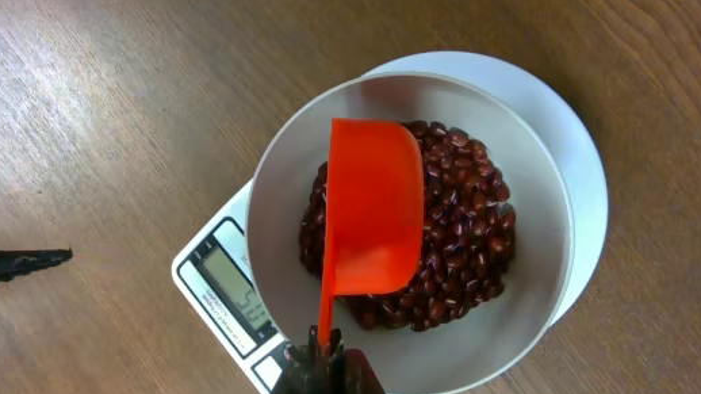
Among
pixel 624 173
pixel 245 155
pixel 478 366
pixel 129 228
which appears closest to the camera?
pixel 478 366

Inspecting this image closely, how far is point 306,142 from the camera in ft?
0.589

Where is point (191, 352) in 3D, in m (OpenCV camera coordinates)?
(-0.104, 0.102, 0.281)

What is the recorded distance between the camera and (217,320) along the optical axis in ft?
0.844

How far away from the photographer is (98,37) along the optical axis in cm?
28.1

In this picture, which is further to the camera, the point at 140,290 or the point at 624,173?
the point at 140,290

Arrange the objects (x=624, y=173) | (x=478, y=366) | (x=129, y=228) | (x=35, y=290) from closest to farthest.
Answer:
(x=478, y=366) → (x=624, y=173) → (x=129, y=228) → (x=35, y=290)

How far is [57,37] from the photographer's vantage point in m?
0.288

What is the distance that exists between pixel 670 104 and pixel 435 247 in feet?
0.447

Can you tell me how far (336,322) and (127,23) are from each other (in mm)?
229

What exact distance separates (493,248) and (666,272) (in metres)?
0.101

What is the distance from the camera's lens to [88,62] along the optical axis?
284 millimetres

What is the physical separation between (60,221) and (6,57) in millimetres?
121

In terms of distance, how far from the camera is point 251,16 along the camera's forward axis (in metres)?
0.259

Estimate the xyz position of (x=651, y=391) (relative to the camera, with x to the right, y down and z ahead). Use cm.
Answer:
(15.4, 10.0, 22.5)

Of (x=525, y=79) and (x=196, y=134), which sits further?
(x=196, y=134)

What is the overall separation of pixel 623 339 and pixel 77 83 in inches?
14.15

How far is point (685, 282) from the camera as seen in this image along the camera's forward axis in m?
0.219

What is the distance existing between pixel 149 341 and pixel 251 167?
14.0 centimetres

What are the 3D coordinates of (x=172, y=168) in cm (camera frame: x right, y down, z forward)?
(-11.3, -1.8, 27.5)

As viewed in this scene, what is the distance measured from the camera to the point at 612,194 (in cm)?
22.4

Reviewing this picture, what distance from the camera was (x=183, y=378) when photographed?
0.283 m

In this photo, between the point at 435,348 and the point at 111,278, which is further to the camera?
the point at 111,278
